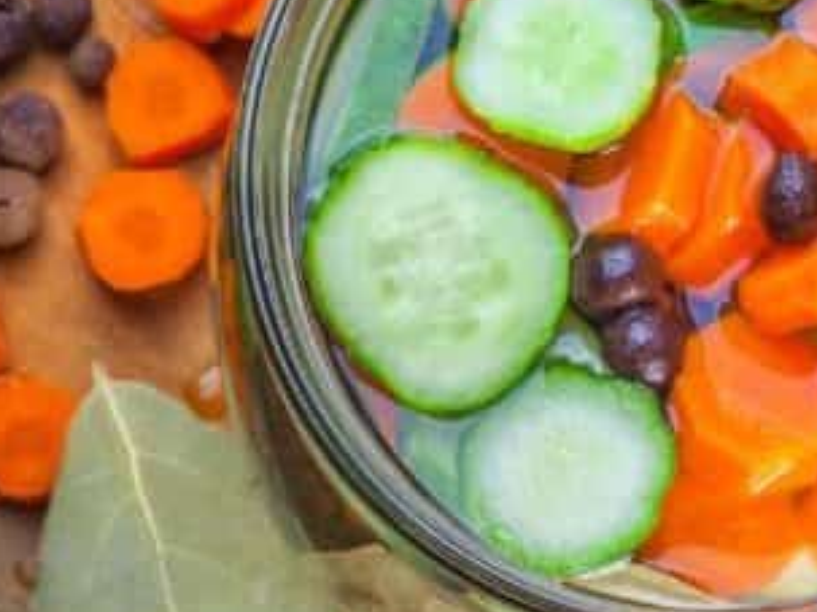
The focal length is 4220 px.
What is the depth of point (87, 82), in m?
0.583
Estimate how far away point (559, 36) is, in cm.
48.8
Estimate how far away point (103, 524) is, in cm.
55.6
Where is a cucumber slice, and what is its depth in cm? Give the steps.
Pixel: (438, 268)
Endpoints: (359, 146), (510, 386)
Apparent span = √((510 - 359)² + (386 - 146)²) = 284 px
Physical span ≈ 3.2 cm
Distance = focal length · physical span / apparent span = 4220 · 3.2 / 284 = 47.5 cm
